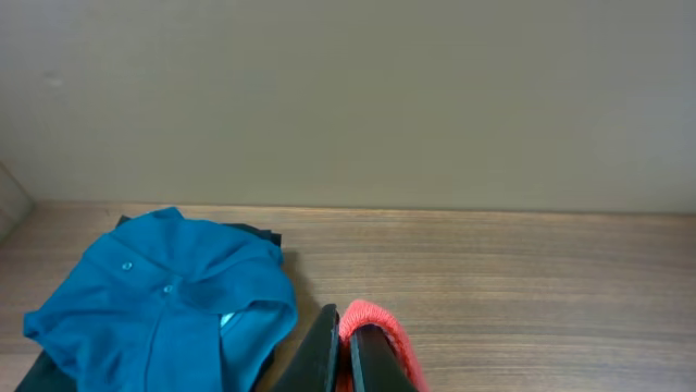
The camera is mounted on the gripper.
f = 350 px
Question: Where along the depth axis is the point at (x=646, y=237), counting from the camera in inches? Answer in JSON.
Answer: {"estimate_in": 23.6}

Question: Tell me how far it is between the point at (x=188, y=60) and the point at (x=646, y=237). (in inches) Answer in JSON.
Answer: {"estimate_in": 30.5}

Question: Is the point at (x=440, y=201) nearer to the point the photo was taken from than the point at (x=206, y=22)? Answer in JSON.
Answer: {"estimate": false}

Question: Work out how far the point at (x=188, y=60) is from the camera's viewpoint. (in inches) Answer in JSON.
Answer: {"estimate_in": 17.7}

